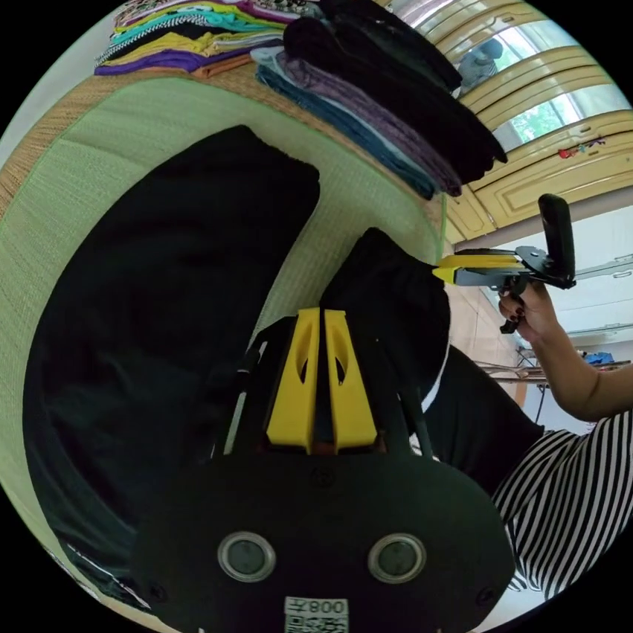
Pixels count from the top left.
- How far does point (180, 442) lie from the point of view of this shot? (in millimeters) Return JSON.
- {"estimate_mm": 183}
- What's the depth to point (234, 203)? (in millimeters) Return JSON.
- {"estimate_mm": 226}
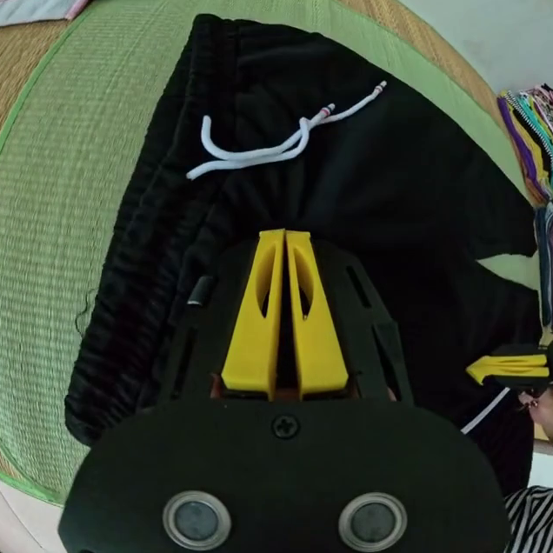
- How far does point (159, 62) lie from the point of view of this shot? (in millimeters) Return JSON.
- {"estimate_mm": 171}
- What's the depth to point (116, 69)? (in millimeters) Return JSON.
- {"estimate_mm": 155}
